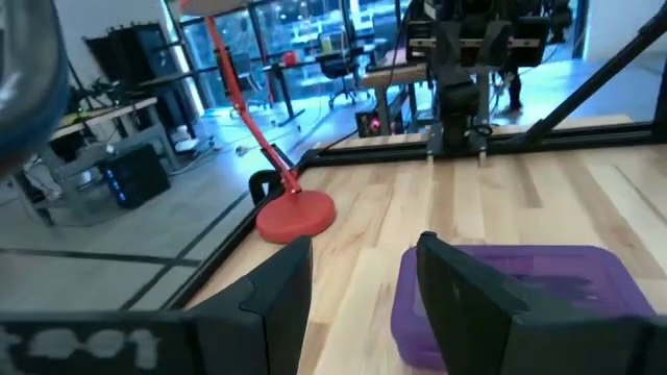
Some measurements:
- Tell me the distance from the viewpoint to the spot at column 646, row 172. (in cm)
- Somewhere near 54.3 cm.
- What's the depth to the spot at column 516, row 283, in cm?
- It's 7.0 cm away.
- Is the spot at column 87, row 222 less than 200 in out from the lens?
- yes
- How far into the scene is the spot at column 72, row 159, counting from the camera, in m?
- 3.000 m.
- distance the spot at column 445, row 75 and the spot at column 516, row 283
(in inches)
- Just about 26.5 in.
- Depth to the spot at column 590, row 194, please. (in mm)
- Roughly 523 mm from the viewpoint.
